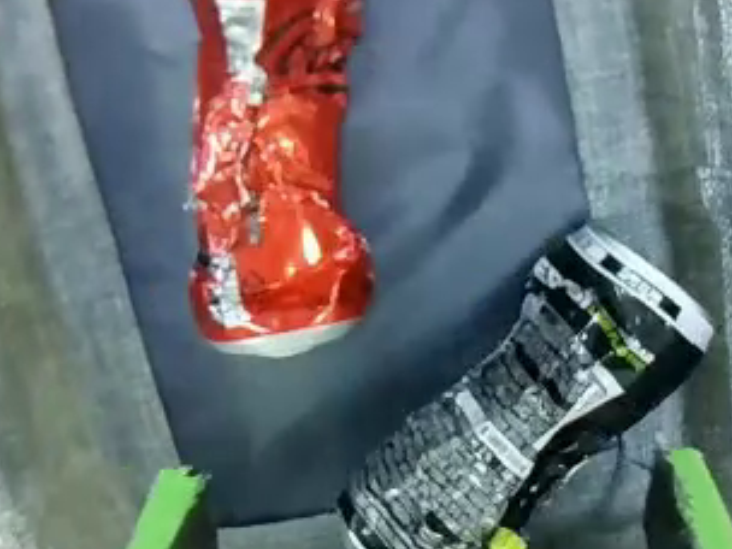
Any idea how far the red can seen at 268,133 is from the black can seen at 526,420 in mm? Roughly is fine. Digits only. 115
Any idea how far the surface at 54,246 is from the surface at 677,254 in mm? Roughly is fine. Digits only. 207
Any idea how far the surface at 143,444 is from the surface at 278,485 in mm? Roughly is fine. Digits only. 51
